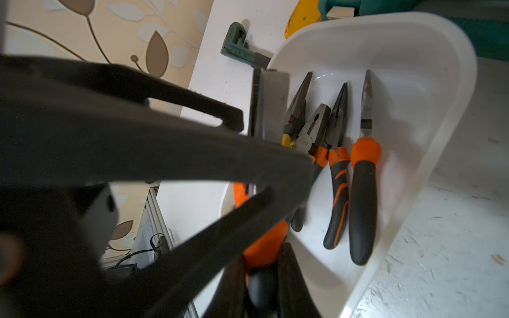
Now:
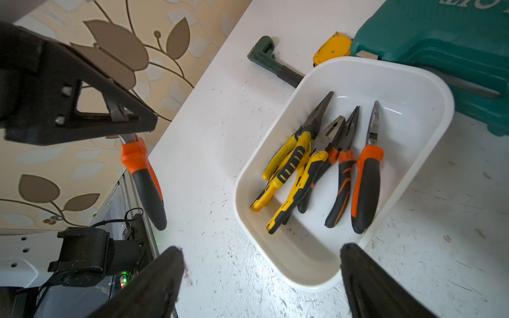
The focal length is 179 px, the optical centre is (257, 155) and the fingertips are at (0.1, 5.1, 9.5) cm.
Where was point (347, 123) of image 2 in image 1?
[334, 110]
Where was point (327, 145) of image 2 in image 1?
[310, 146]
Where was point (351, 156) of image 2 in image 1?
[343, 154]
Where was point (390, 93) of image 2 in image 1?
[382, 56]
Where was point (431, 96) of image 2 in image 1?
[439, 50]
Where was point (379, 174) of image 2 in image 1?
[376, 179]
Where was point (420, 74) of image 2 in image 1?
[416, 21]
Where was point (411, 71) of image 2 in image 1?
[403, 20]
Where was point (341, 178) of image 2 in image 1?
[334, 185]
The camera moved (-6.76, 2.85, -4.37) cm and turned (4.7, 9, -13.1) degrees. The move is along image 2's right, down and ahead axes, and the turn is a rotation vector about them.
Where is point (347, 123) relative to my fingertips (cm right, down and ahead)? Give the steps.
In image 1: (334, 110)
Lens distortion: small
Corrected for the turn = (334, 110) rotated by (-4.7, -9, 13.1) degrees = (308, 141)
Parallax in x = 308 - 347 = -39 px
Pixels from centre = 308 - 257 = 51 px
Depth = (focal length * move right - pixels from centre * move ahead) / parallax = (179 * (-6.76) - 51 * (-4.37)) / (-39) = (-1210.04 - (-222.87)) / (-39) = -987.17 / (-39) = 25.3 cm
Right of the camera ~ 12.8 cm
Down from the camera ~ -4.2 cm
From the fingertips = (right, down, depth) - fingertips = (12.8, -4.2, 25.3) - (0.1, 5.1, 9.5) = (12.7, -9.3, 15.8) cm
Between the fingers? no
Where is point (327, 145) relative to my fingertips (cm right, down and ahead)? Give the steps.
In image 1: (310, 146)
Lens distortion: small
Corrected for the turn = (310, 146) rotated by (-4.7, -9, 13.1) degrees = (280, 169)
Parallax in x = 280 - 327 = -47 px
Pixels from centre = 280 - 257 = 23 px
Depth = (focal length * move right - pixels from centre * move ahead) / parallax = (179 * (-6.76) - 23 * (-4.37)) / (-47) = (-1210.04 - (-100.51)) / (-47) = -1109.53 / (-47) = 23.6 cm
Right of the camera = (x - centre x) * depth / focal length = (327 - 257) * 23.6 / 179 = 9.2 cm
Down from the camera = (y - centre y) * depth / focal length = (145 - 155) * 23.6 / 179 = -1.3 cm
From the fingertips = (right, down, depth) - fingertips = (9.2, -1.3, 23.6) - (0.1, 5.1, 9.5) = (9.1, -6.4, 14.1) cm
Between the fingers? no
